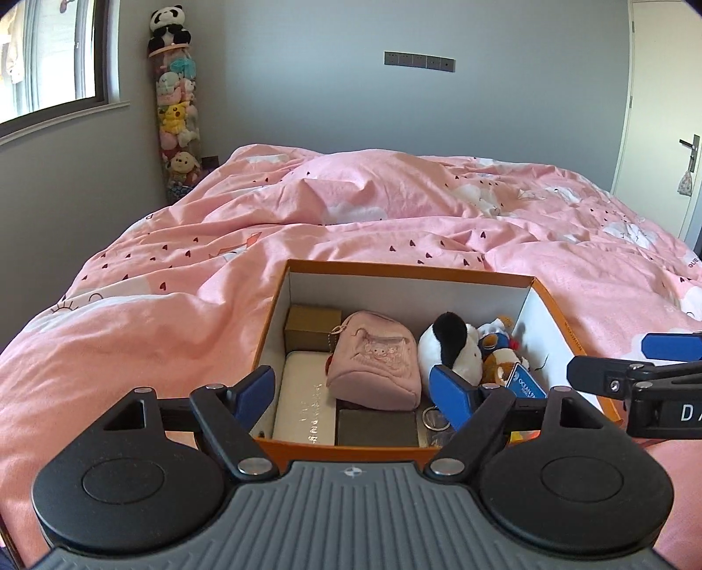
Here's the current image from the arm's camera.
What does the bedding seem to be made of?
Soft fabric, probably cotton.

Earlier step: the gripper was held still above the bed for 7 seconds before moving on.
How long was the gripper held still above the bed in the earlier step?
7 seconds

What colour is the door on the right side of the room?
The door is an off-white cream colour.

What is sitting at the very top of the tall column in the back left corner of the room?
It is a panda plush toy.

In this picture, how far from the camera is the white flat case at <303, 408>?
About 29.6 centimeters.

